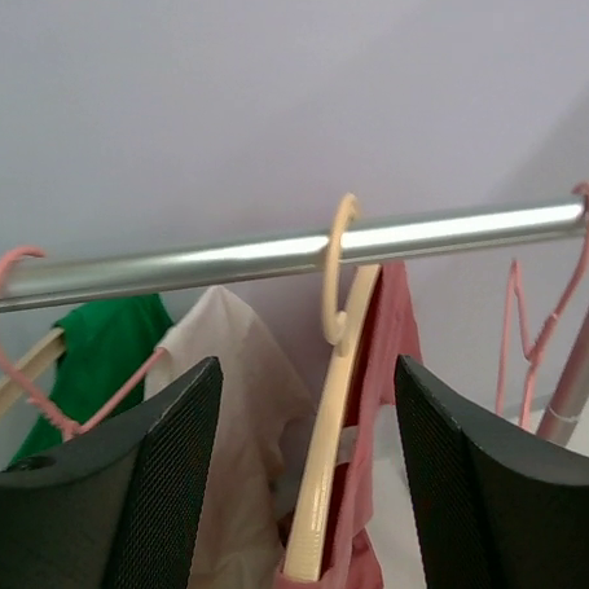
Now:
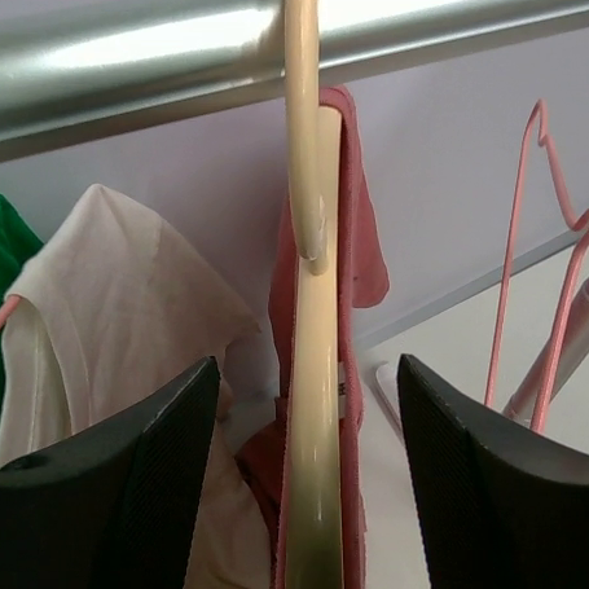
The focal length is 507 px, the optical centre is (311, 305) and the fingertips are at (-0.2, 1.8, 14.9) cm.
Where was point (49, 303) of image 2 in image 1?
[178, 357]
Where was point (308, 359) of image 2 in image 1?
[329, 402]
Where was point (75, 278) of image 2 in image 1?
[194, 344]
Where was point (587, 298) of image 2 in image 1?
[551, 412]
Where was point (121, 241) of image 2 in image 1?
[225, 324]
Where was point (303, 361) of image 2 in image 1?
[326, 403]
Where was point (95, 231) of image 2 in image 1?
[211, 314]
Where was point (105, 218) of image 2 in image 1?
[218, 306]
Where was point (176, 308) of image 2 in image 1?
[253, 381]
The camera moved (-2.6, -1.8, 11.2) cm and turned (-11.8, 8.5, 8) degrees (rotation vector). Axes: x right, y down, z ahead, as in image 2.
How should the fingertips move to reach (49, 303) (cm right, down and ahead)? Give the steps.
Same point in image 1: (178, 357)
Lens distortion: small
Corrected for the turn = (178, 357) rotated by (11.8, -8.5, -8) degrees = (96, 277)
Shift in x = 96 − 49 = 47 px
Pixels from centre = 96 − 311 = -215 px
Depth = (focal length × move right − pixels from centre × move ahead) ÷ shift = (507 × (-2.6) − (-215) × 11.2) ÷ 47 = (-1318.2 − (-2408)) ÷ 47 = 1089.8 ÷ 47 = 23.2 cm
Right of the camera = (x − centre x) × depth ÷ focal length = (49 − 311) × 23.2 ÷ 507 = -12.0 cm
Down from the camera = (y − centre y) × depth ÷ focal length = (303 − 305) × 23.2 ÷ 507 = -0.1 cm
Offset = (right, down, depth) − fingertips = (-12.0, -0.1, 23.2) − (-0.2, 1.8, 14.9) = (-11.8, -1.9, 8.3) cm
Between the fingers? no
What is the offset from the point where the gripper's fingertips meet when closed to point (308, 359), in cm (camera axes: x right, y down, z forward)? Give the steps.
Same point in image 1: (329, 402)
Lens distortion: small
Corrected for the turn = (329, 402) rotated by (11.8, -8.5, -8) degrees = (260, 299)
Shift in y = 299 − 359 = -60 px
Pixels from centre = 299 − 305 = -6 px
Depth = (focal length × move down − pixels from centre × move ahead) ÷ shift = (507 × (-1.8) − (-6) × 11.2) ÷ (-60) = (-912.6 − (-67.2)) ÷ (-60) = -845.4 ÷ (-60) = 14.1 cm
Right of the camera = (x − centre x) × depth ÷ focal length = (308 − 311) × 14.1 ÷ 507 = -0.1 cm
Down from the camera = (y − centre y) × depth ÷ focal length = (359 − 305) × 14.1 ÷ 507 = 1.5 cm
Offset = (right, down, depth) − fingertips = (-0.1, 1.5, 14.1) − (-0.2, 1.8, 14.9) = (0.1, -0.3, -0.8) cm
Between the fingers? yes
